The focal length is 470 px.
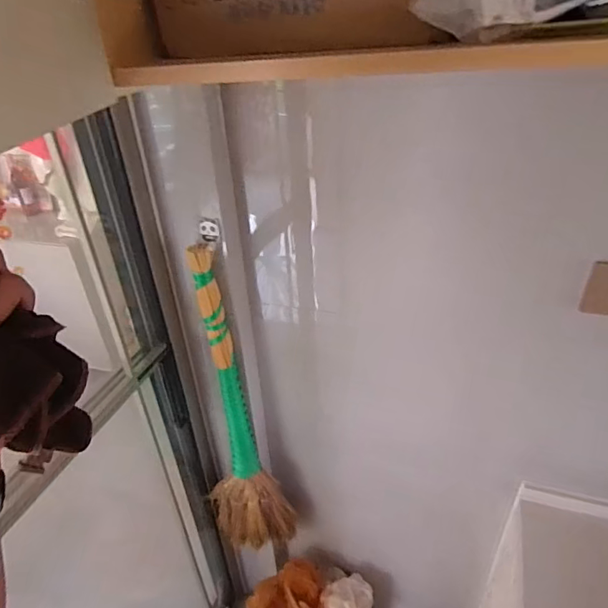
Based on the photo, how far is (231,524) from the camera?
1282mm

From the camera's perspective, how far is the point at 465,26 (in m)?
0.403

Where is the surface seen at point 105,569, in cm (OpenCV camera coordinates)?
(-70.1, 93.5, 153.6)

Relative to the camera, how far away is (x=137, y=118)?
0.816 meters

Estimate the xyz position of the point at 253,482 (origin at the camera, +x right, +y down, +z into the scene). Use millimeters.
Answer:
(-134, 467, 1177)

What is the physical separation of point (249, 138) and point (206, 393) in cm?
74.9

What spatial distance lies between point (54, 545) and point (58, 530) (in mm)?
51

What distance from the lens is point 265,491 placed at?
1187 millimetres

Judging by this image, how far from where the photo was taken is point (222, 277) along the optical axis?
926 mm

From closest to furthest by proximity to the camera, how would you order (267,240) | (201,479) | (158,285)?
(158,285)
(201,479)
(267,240)

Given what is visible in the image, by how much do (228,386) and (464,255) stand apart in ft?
2.454

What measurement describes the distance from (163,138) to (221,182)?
128 mm

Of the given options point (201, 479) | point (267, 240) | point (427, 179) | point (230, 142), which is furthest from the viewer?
point (267, 240)

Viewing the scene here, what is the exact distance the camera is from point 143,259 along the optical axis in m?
0.908

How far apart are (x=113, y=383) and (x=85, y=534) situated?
976 mm

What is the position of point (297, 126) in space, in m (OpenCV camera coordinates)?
(-0.029, -0.576, 1.609)

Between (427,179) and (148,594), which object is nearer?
(427,179)

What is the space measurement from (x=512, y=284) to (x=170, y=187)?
34.64 inches

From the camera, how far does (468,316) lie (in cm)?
138.6

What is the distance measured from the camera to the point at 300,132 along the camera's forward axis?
1.643 metres

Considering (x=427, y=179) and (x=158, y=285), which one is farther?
(x=427, y=179)

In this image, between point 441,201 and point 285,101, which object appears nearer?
point 441,201

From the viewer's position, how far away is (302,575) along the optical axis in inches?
52.17
